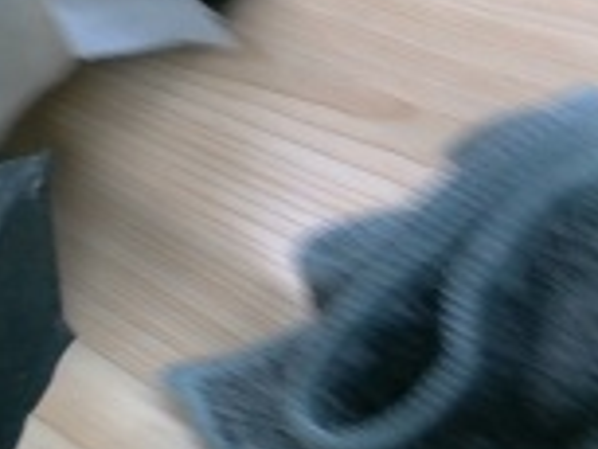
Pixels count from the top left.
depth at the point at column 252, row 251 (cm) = 20.8
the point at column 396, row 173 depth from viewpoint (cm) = 21.4
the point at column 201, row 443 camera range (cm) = 18.7
